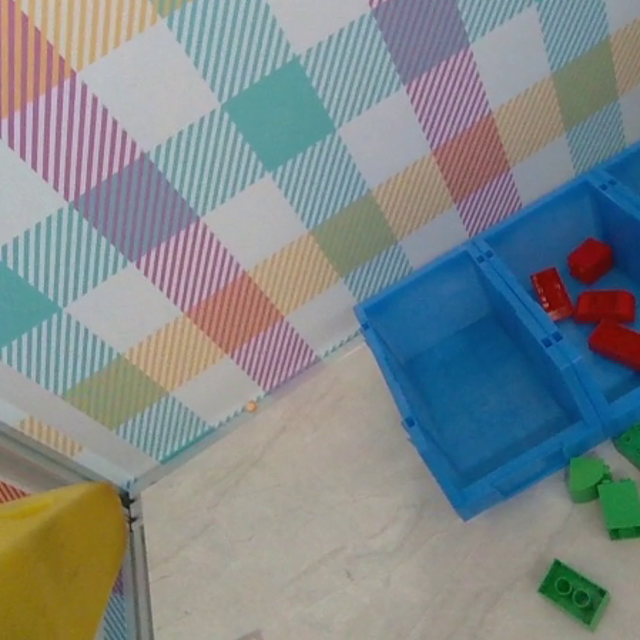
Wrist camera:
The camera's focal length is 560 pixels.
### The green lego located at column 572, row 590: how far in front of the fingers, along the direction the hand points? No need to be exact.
24 cm

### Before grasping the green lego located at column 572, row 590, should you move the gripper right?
Yep

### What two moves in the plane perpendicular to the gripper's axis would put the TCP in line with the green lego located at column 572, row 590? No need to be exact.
Right by 14 cm; down by 34 cm

